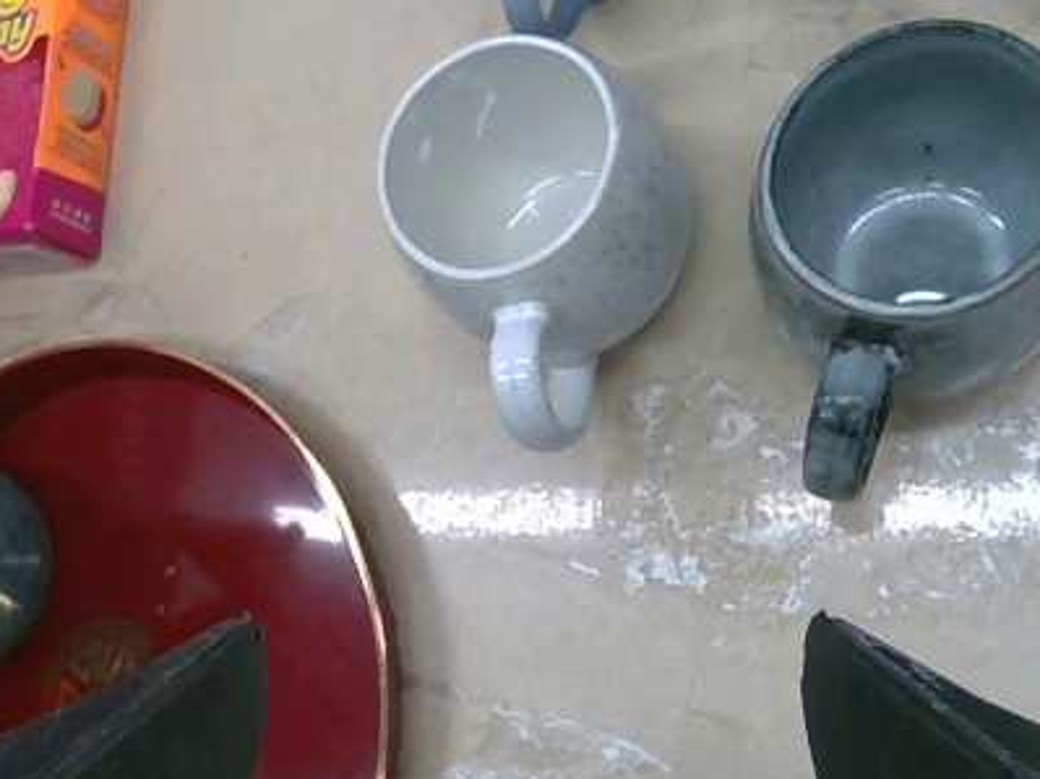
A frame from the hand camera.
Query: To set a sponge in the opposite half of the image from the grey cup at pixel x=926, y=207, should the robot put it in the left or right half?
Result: Left.
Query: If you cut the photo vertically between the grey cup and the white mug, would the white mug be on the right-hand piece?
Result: No.
